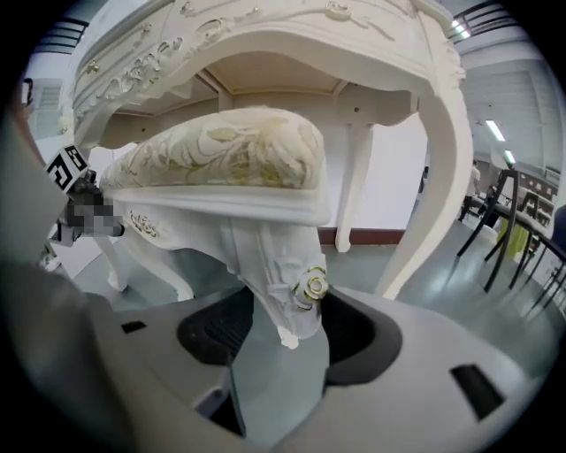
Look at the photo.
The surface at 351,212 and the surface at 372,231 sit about 247 mm from each other.
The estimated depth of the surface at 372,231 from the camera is 644 mm.
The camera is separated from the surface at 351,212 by 520 mm.
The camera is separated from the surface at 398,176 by 505 mm.
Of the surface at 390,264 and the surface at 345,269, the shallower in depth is the surface at 390,264.
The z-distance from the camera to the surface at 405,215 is 607 mm.
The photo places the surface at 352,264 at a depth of 565 mm.
